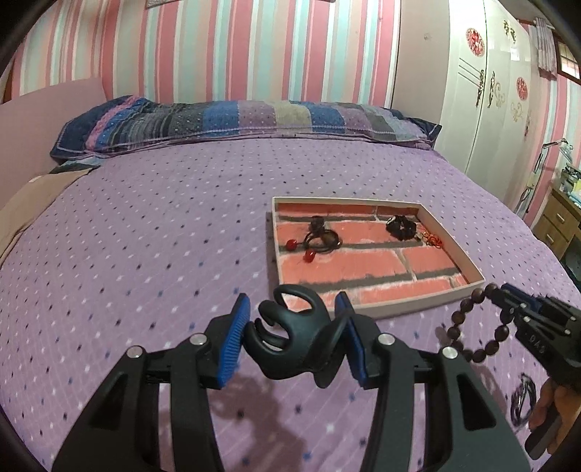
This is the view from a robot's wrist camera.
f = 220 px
> Answer this for the image: the shallow tray @ (378, 309) closer to the camera than the black scrunchie @ (401, 226)?
Yes
> I'd like the distance from the camera to the purple bedspread @ (145, 235). (Unit: centimetres) Digits only.
34.8
> Identify the one closer to the camera: the point at (424, 203) or the point at (260, 129).
point at (424, 203)
